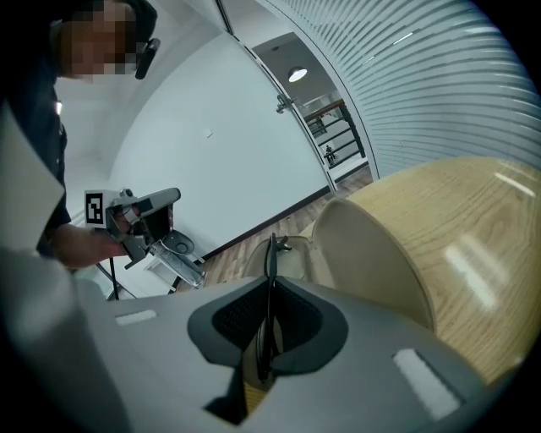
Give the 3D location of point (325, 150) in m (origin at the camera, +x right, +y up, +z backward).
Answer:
(0.765, 0.911, -1.645)

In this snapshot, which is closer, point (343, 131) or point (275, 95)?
point (275, 95)

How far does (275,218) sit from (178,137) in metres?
1.685

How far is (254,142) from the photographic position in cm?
131.3

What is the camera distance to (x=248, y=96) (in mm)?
1063

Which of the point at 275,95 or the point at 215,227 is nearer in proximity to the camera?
the point at 275,95

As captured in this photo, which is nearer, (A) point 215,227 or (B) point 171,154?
(B) point 171,154

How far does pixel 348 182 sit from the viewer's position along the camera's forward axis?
1487 mm

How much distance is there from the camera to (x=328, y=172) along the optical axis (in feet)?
4.860

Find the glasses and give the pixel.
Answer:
[270,254]

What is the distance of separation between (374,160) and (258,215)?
1477 millimetres

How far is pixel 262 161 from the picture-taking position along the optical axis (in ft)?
4.650

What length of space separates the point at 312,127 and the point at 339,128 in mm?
392

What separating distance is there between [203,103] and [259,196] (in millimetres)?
1327

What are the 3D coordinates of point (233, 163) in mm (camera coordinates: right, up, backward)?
(-455, 607, -1434)

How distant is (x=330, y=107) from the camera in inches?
49.12

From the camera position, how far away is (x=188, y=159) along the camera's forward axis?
1.399 metres

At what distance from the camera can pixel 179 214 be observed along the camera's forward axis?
5.944ft
